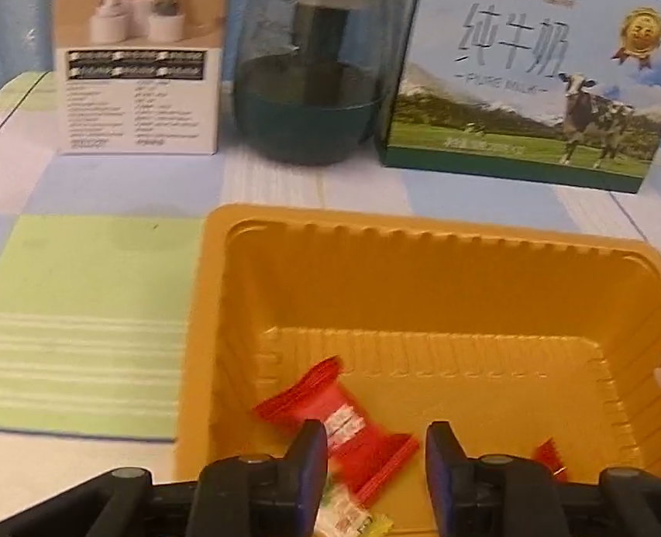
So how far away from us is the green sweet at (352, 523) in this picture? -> 235 millimeters
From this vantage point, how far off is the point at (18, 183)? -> 408 millimeters
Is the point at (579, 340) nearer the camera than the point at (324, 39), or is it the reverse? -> the point at (579, 340)
